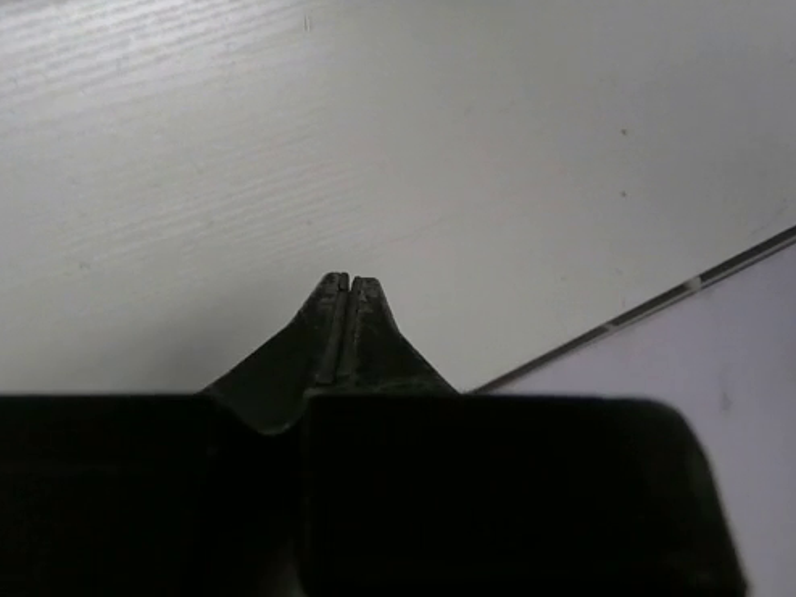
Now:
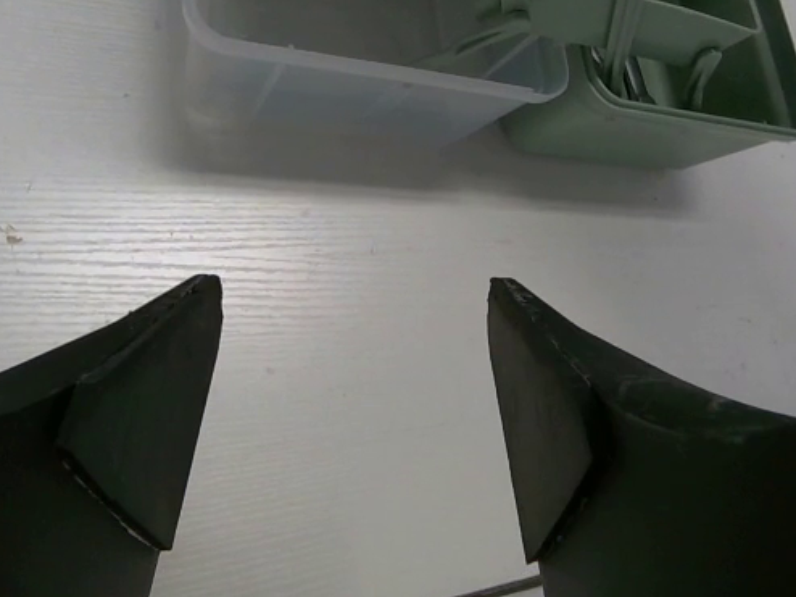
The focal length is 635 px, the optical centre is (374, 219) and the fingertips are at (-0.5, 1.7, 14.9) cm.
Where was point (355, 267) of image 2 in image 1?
[286, 54]
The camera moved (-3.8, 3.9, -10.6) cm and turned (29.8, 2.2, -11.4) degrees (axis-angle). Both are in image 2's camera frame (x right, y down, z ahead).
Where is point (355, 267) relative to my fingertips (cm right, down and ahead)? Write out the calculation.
Same point in image 1: (286, 54)
Lens distortion: small
Without the rotation = (286, 54) rotated by (-29.8, -2.2, 11.4) degrees = (262, 373)
Shift in y = 373 - 267 = 106 px
Pixels from centre = 373 - 219 = 154 px
Depth = (focal length * move down - pixels from centre * move ahead) / shift = (635 * 3.9 - 154 * (-10.6)) / 106 = (2476.5 - (-1632.4)) / 106 = 4108.9 / 106 = 38.8 cm
Right of the camera = (x - centre x) * depth / focal length = (355 - 374) * 38.8 / 635 = -1.2 cm
Down from the camera = (y - centre y) * depth / focal length = (267 - 219) * 38.8 / 635 = 2.9 cm
From the fingertips = (right, down, depth) - fingertips = (-1.2, 2.9, 38.8) - (-0.5, 1.7, 14.9) = (-0.7, 1.2, 23.9) cm
If I closed now, would that point be between the fingertips? no
